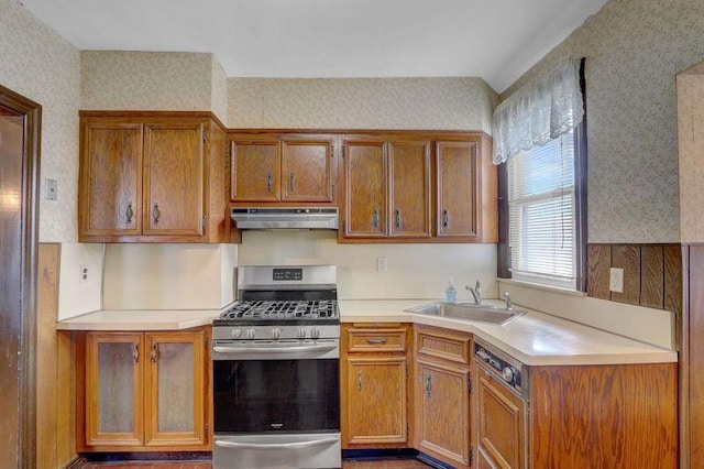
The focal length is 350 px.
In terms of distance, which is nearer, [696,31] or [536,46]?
[696,31]

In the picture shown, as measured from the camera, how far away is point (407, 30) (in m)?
2.05

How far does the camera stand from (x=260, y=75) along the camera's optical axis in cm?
256

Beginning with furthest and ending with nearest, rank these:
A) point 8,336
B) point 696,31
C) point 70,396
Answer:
1. point 70,396
2. point 8,336
3. point 696,31

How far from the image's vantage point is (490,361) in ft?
5.63

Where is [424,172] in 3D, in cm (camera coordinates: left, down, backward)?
(-53, -46, -258)

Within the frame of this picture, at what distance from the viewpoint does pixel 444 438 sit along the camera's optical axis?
2.04 metres

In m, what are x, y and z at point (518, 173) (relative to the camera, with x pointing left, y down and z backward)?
(-1.21, -0.44, -2.54)

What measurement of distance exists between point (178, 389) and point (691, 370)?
8.35 ft

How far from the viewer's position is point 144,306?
94.7 inches

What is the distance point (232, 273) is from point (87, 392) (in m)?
1.10

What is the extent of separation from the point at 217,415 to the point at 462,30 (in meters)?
2.68

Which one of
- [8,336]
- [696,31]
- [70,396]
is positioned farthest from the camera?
[70,396]

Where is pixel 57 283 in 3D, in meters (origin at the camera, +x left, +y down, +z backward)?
(1.70, 0.28, -2.03)

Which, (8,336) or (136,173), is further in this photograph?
(136,173)

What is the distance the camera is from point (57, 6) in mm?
1851

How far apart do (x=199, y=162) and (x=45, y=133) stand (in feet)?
2.60

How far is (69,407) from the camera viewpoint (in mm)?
2086

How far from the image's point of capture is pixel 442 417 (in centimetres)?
205

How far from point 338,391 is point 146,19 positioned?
2403 millimetres

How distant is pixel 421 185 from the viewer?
2.58 meters

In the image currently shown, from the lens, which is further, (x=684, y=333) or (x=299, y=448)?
(x=299, y=448)

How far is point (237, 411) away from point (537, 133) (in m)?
2.45
